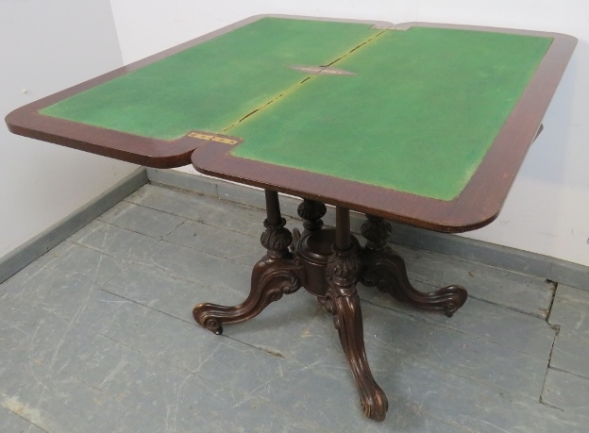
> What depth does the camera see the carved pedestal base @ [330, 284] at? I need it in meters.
About 1.85 meters.
